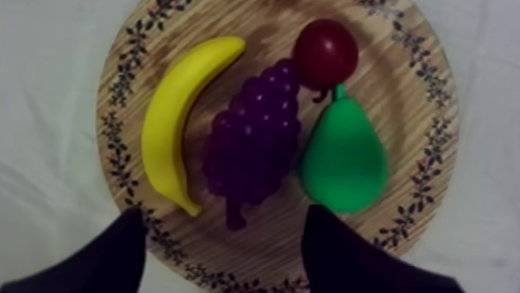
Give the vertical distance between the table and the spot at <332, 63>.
4.4 cm
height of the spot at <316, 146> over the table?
4.8 cm
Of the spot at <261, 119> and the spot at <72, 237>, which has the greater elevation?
the spot at <261, 119>
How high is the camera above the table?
31.7 cm
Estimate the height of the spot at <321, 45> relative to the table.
4.7 cm
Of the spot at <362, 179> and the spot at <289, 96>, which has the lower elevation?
the spot at <289, 96>
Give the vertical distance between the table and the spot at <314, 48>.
4.6 cm
